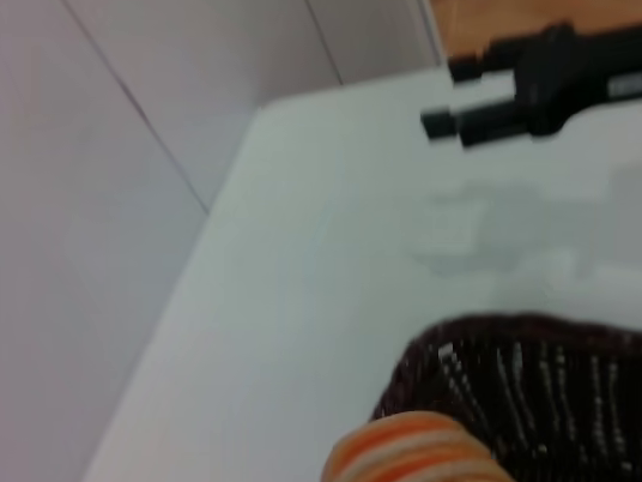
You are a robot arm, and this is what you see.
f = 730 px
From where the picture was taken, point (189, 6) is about 671 millimeters away.
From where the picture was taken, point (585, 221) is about 497 millimeters away.
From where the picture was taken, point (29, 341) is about 487 millimeters away.
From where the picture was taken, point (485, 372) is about 411 millimeters away.
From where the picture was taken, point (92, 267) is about 542 millimeters away.
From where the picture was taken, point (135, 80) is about 600 millimeters away.
